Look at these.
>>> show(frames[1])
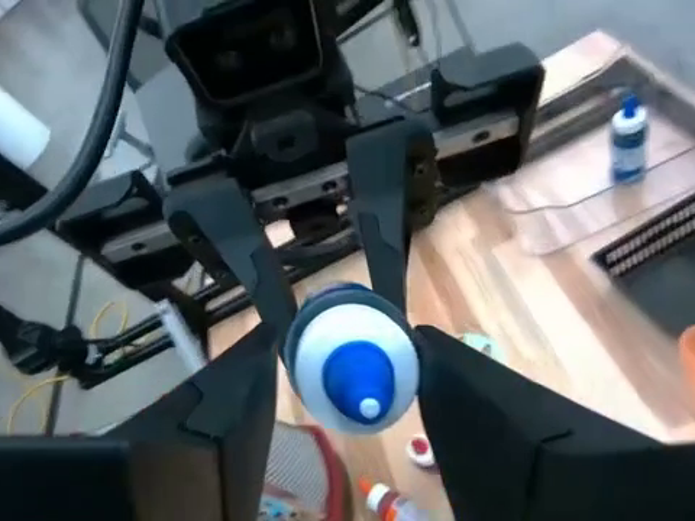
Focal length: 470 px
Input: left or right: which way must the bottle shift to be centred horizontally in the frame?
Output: left
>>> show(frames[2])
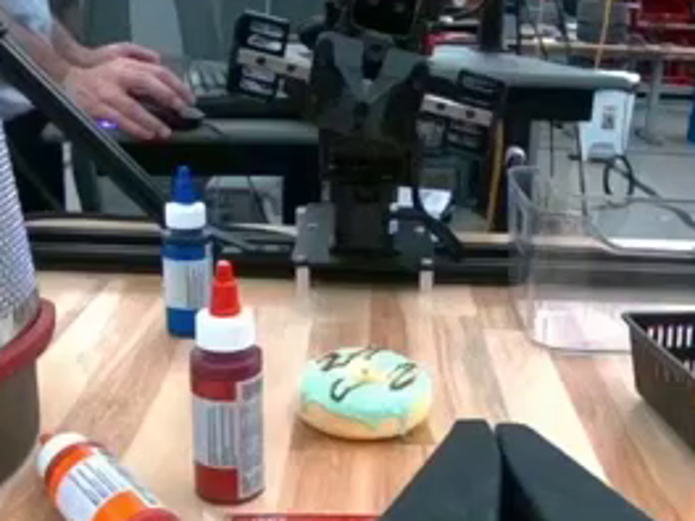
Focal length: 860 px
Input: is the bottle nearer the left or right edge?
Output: left
